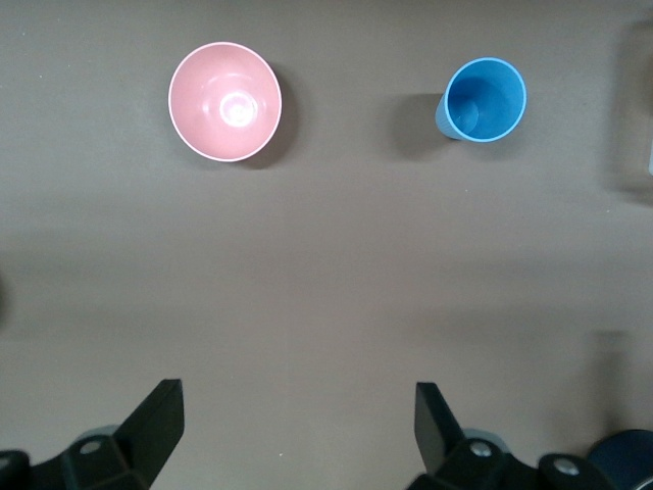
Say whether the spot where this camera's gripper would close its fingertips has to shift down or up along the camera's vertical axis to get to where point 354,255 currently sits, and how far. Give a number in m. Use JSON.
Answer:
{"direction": "up", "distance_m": 0.047}

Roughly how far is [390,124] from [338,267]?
0.661 ft

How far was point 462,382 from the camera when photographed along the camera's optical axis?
56.3 cm

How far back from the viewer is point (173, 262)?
55.2 cm

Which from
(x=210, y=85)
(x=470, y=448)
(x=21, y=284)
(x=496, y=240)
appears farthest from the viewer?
(x=21, y=284)

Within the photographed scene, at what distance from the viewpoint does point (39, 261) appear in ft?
1.842

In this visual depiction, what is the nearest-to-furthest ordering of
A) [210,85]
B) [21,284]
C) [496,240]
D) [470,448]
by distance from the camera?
[470,448] < [210,85] < [496,240] < [21,284]

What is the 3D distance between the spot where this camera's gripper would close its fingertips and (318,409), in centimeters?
45.4

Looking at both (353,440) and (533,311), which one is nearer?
(533,311)

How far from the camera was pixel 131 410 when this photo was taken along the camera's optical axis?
1.954 ft

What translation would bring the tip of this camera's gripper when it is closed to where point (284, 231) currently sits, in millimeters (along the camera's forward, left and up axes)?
(374, 50, 81)

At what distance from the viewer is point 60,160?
21.07 inches

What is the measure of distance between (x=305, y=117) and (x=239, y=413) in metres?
0.436

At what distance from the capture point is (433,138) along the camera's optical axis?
1.667 feet

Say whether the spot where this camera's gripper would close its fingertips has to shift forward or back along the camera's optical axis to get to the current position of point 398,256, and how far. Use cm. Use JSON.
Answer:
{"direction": "forward", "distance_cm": 37.2}

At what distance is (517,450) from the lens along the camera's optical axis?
1.893ft

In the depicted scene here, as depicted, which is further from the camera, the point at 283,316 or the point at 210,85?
the point at 283,316

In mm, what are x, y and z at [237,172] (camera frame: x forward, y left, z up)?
(527, 123, 100)

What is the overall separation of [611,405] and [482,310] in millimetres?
238

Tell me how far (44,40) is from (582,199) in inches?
28.77

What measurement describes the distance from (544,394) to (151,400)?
0.588 metres

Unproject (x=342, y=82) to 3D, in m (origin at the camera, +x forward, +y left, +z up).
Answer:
(0.501, -0.017, 0.209)

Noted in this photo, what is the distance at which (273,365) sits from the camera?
22.49 inches

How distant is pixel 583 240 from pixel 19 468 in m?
0.596

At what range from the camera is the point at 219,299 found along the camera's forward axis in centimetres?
55.8

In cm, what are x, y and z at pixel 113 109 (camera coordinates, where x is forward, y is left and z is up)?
(52.0, 28.6, 18.2)

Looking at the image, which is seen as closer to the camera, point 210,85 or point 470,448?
point 470,448
